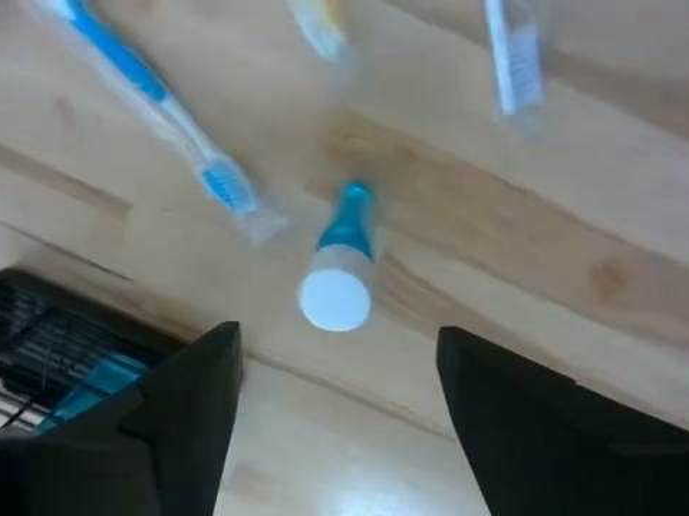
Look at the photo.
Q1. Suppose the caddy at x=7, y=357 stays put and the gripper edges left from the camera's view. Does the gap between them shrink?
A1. yes

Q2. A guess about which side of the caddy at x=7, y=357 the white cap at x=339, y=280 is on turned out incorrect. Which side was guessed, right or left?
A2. left

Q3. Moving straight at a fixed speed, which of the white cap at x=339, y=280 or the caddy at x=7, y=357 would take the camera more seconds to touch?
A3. the caddy

